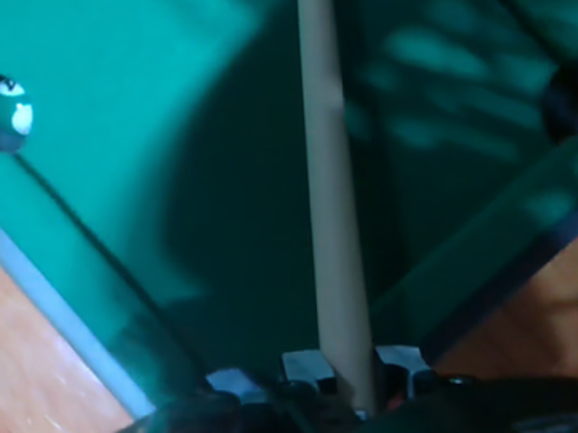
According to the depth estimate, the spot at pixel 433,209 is 0.276 metres from the camera.
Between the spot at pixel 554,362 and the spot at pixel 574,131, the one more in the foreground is the spot at pixel 574,131.
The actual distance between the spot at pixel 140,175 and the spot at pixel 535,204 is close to 0.142 metres.
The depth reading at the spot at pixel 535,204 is 0.264 metres.
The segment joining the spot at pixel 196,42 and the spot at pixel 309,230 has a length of 0.083 metres.
